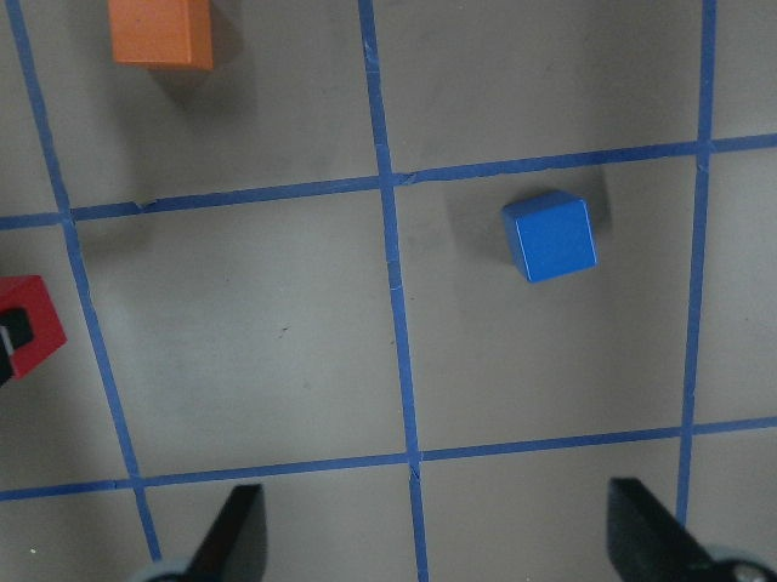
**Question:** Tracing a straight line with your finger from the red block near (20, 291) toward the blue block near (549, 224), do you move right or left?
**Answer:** right

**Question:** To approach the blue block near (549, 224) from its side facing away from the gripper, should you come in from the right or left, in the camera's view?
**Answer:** right

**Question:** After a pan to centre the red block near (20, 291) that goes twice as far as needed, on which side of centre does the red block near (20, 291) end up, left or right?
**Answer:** right

